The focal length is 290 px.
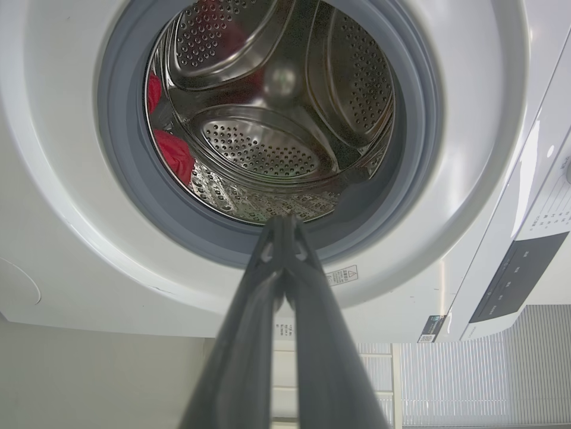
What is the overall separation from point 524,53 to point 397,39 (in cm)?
10.5

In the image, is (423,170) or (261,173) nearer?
(423,170)

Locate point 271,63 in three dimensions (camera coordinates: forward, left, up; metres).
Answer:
(0.598, 0.029, 0.311)

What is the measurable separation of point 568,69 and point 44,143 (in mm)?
512

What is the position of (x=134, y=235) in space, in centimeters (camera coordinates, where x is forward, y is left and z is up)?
(38.5, 19.6, -2.7)

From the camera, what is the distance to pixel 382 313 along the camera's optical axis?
41.3 cm

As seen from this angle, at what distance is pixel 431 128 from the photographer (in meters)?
0.281

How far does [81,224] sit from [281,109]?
1.485 feet

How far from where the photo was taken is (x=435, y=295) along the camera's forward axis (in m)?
0.391

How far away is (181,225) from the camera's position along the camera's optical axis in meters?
0.373

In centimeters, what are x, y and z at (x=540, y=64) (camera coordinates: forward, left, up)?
(23.3, -21.5, 12.6)

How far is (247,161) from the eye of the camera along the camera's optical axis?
0.718m

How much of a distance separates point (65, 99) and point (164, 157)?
15.4cm

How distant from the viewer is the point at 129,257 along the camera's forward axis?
0.399 metres

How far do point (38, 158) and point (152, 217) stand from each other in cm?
13.4

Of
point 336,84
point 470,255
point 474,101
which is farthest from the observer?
point 336,84

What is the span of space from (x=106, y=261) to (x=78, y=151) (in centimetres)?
14.4

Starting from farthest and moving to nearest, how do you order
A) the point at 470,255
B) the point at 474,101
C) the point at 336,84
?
the point at 336,84
the point at 470,255
the point at 474,101

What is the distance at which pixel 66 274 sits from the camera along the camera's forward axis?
1.331 feet

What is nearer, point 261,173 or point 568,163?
point 568,163

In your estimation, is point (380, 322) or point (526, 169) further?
point (380, 322)

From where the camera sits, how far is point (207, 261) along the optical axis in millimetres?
405

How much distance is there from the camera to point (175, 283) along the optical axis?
1.381 ft
